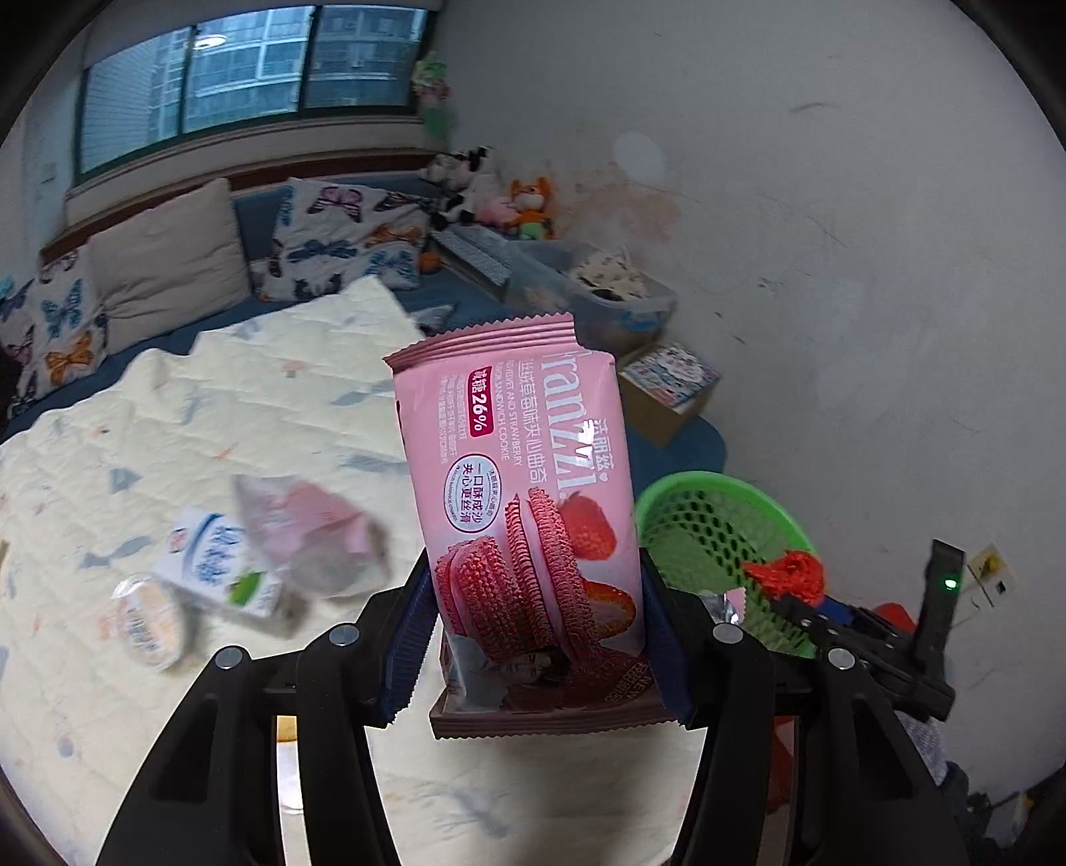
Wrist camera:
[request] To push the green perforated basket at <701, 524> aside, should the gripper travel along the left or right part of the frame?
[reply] right
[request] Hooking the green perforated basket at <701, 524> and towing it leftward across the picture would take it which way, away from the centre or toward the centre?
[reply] toward the centre
